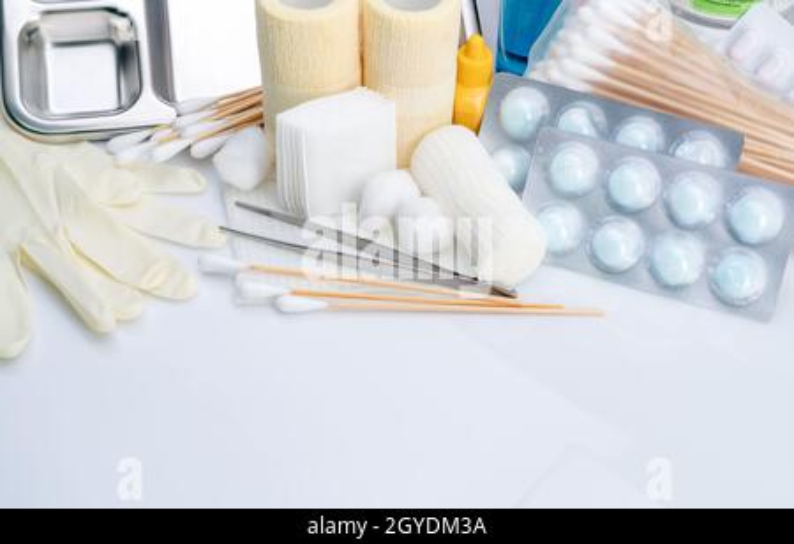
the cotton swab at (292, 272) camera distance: 73.6 centimetres
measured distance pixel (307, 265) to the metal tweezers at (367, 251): 2.8 centimetres
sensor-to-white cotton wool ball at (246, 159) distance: 76.9 centimetres
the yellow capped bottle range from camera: 78.2 centimetres
